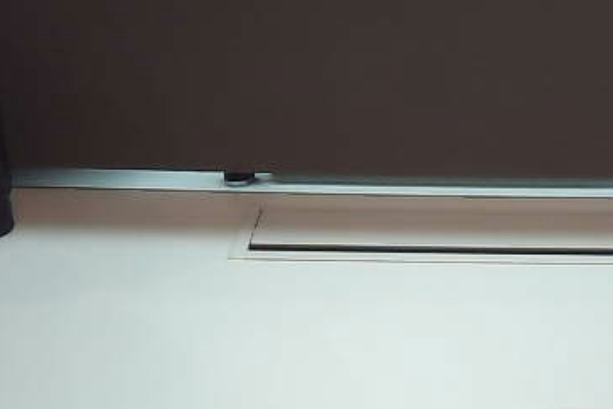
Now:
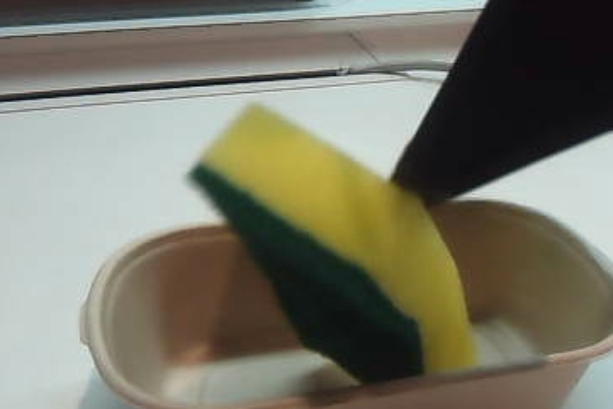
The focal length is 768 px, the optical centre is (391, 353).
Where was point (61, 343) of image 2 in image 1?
out of view
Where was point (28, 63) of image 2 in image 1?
[398, 219]
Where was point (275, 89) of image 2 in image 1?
out of view
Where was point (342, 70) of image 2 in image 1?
out of view
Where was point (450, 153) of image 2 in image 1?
moved
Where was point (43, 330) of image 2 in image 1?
out of view
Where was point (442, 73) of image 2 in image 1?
out of view
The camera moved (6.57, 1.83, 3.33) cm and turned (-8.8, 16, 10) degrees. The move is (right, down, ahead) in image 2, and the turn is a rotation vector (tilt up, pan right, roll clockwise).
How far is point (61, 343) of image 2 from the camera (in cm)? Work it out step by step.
In image 1: out of view, so can't triangulate
Depth by eye ≈ 31.7 cm
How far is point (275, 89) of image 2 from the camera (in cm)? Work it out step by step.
In image 1: out of view, so can't triangulate
Depth by eye ≈ 54.3 cm
